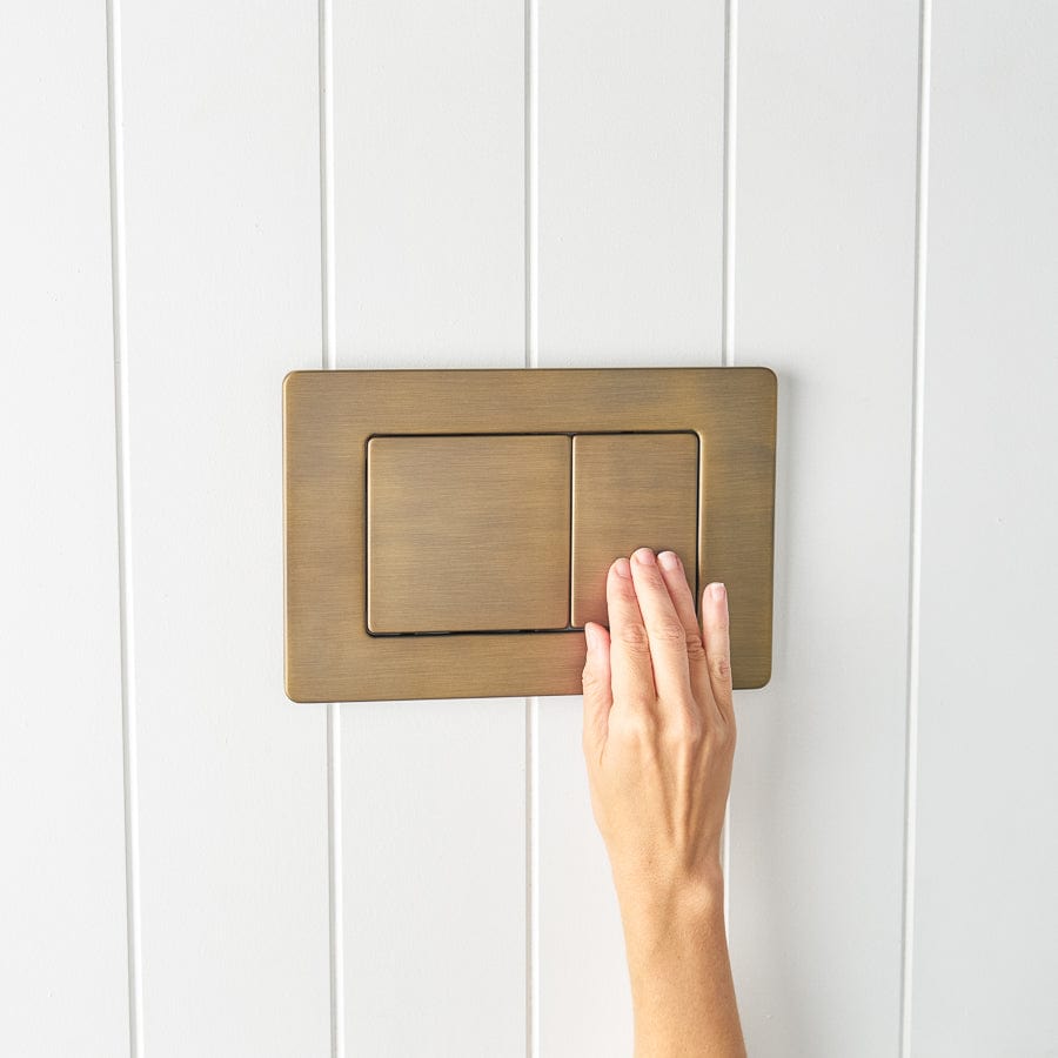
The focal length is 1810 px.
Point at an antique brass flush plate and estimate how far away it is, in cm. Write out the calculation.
Position in the image: (513, 520)
Endpoints: (287, 562), (774, 470)
Size in the image = √((774 − 287)² + (562 − 470)²) = 496 px
Physical size ≈ 24.8 cm
Depth = focal length × physical size / size in the image = 1810 × 24.8 / 496 = 90.5 cm
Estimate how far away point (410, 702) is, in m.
0.920
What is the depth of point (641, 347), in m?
0.920
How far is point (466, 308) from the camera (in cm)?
90.7
